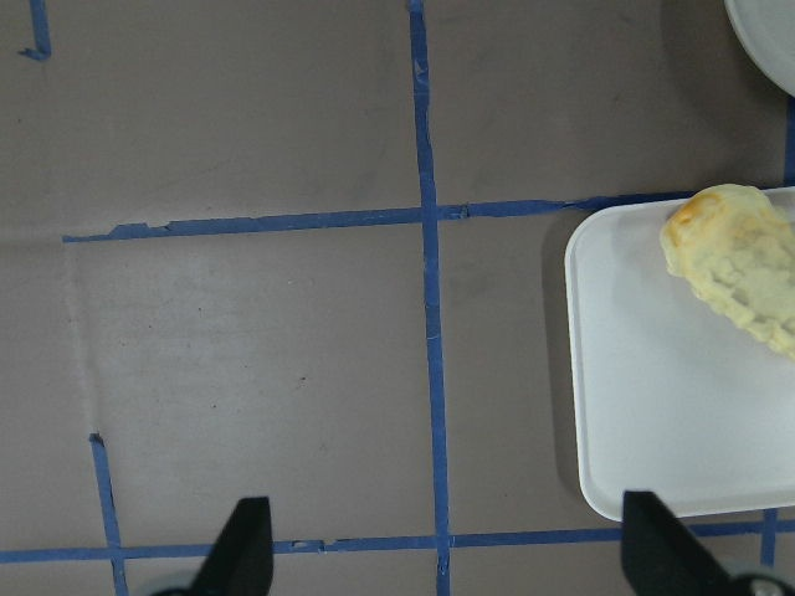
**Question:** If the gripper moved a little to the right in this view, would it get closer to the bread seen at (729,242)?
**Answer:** Yes.

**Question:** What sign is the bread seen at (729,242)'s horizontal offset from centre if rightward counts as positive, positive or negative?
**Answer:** Positive.

